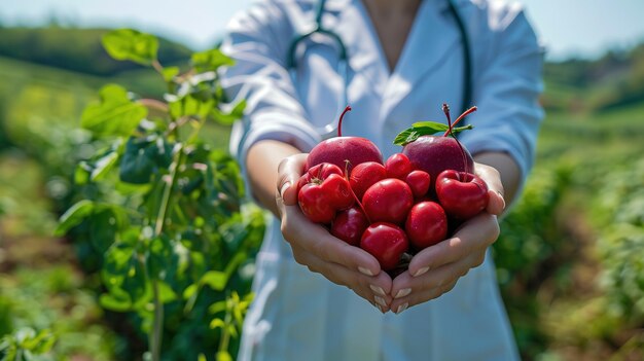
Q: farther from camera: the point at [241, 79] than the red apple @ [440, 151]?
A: Yes.
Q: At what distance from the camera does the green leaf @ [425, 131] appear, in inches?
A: 36.7 inches.
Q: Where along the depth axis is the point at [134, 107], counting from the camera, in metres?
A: 1.078 metres.
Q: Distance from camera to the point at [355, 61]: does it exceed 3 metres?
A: No.
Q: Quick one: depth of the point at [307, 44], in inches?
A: 46.5 inches.
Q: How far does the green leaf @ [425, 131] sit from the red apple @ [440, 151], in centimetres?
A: 2.7 centimetres.
